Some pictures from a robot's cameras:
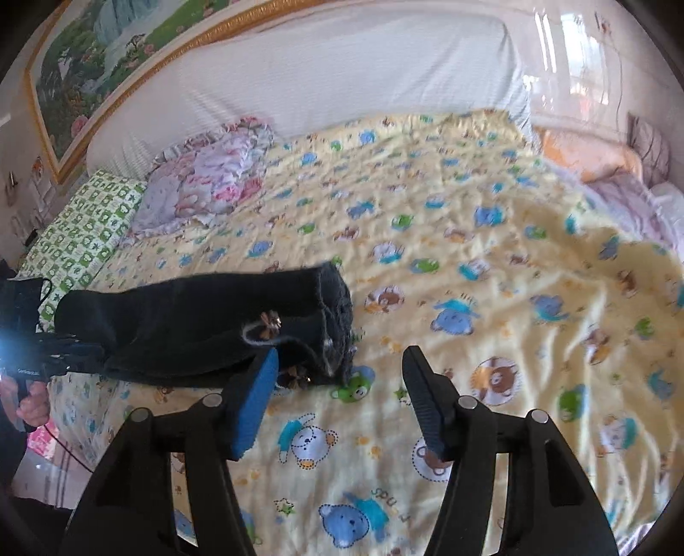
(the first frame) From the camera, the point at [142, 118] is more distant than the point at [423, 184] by 0.186 m.
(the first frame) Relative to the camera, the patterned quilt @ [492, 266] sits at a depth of 0.196 m.
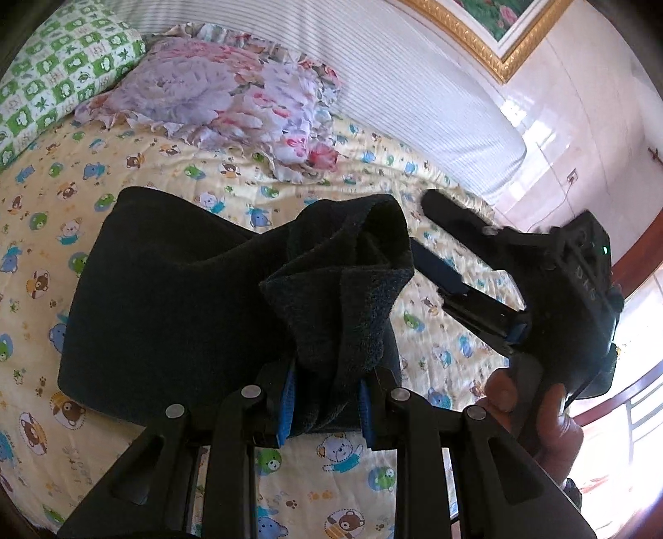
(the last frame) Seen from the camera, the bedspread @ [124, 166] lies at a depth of 0.213 m.
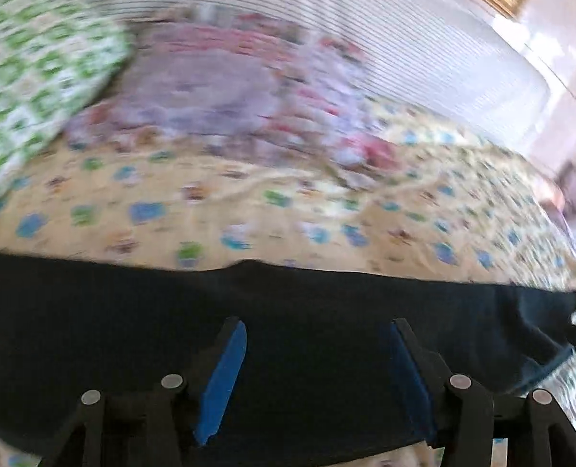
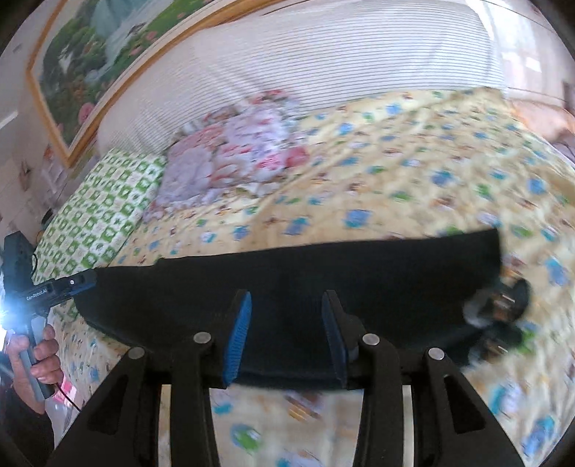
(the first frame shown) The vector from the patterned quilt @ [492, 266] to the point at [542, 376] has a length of 0.108 m.
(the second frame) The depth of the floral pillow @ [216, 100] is 0.282 m.
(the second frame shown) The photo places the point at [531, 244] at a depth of 0.088 m.
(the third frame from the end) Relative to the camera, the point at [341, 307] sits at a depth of 0.093 m.
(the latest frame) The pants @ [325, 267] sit 0.188 m from the camera.
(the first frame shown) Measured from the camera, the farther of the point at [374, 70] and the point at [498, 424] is the point at [374, 70].
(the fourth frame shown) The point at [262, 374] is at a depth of 0.147 m.
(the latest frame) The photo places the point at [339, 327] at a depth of 0.085 m.
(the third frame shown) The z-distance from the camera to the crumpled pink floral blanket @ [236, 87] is 0.344 m.
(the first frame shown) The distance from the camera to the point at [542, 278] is 0.167 m.
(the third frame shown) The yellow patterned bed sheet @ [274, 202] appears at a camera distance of 0.309 m.
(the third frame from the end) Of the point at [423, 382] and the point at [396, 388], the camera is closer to the point at [396, 388].
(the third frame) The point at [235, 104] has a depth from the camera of 0.345 m.
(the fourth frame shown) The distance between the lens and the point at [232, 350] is 0.077 m.
